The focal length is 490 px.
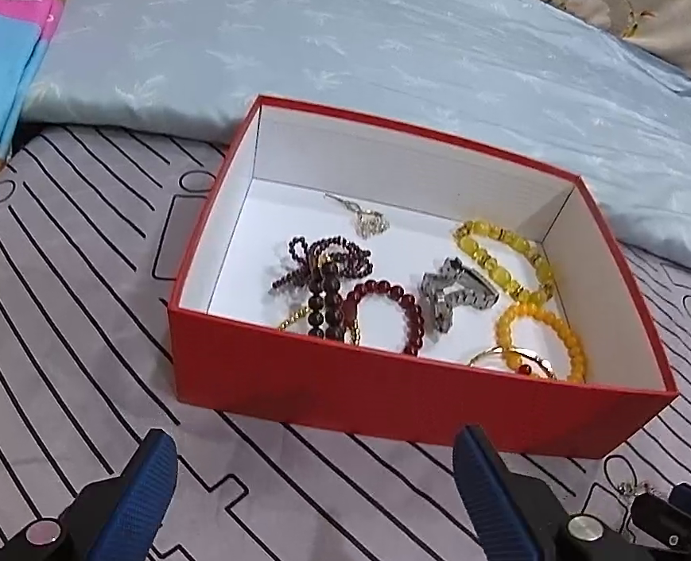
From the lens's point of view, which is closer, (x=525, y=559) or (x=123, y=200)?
(x=525, y=559)

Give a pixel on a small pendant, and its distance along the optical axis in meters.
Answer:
(366, 218), 0.324 meters

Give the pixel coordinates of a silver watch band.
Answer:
(449,292)

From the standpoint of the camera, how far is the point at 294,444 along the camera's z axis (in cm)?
20.4

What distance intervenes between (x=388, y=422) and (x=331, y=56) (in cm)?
35.7

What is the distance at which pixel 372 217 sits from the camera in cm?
32.6

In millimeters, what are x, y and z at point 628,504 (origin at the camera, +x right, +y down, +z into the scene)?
(156, 119, 213)

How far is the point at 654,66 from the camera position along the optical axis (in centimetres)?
92.3

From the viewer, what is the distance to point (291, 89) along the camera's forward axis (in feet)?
1.192

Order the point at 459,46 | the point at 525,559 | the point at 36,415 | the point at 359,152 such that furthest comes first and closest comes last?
the point at 459,46 > the point at 359,152 > the point at 36,415 > the point at 525,559

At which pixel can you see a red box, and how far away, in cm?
(391,400), 19.1 cm

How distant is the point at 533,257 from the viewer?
0.334 m

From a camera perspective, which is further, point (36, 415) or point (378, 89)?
point (378, 89)

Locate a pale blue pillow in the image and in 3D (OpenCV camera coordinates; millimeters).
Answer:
(391, 32), at (59, -298, 534)

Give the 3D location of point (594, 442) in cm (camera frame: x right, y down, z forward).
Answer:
(12.8, 8.0, 21.6)

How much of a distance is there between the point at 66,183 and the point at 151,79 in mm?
110

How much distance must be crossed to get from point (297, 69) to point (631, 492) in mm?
398

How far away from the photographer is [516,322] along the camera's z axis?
0.944 ft

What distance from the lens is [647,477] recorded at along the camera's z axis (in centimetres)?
22.7

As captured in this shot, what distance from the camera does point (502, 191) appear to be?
32.6cm

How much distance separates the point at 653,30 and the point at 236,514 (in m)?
1.275
